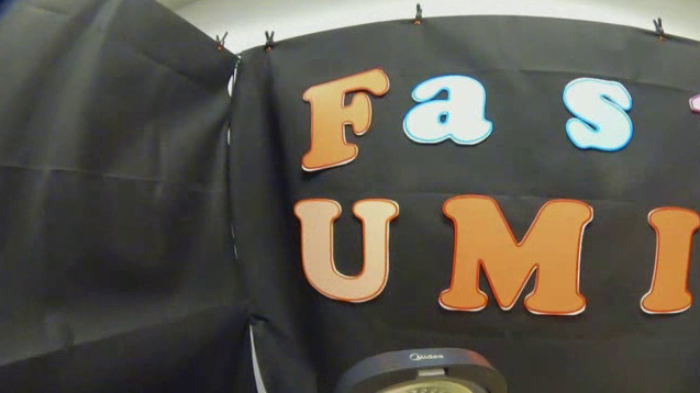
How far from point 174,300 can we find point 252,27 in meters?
1.181

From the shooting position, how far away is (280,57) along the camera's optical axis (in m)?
1.189

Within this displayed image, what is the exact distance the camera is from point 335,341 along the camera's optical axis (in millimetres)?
951

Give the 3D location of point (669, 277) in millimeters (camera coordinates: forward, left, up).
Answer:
(570, -768, -196)

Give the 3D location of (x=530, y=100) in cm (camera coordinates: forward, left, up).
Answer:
(81.5, -45.3, 30.9)

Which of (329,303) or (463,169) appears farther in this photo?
(329,303)

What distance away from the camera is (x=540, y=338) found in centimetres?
69.0

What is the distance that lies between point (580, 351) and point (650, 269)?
298 millimetres

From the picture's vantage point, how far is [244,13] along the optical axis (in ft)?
4.427

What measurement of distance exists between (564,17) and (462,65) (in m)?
0.416

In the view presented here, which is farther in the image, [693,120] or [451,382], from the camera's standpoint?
[693,120]

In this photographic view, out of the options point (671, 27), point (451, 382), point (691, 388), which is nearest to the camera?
point (451, 382)

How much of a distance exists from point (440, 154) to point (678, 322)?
2.680ft

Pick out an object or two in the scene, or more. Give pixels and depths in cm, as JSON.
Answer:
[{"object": "rice cooker", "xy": [418, 386], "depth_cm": 34.0}]

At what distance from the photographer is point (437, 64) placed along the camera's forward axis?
945 mm

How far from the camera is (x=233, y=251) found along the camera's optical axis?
3.670ft

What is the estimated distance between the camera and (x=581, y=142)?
735 millimetres

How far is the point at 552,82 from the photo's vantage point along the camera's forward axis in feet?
2.611
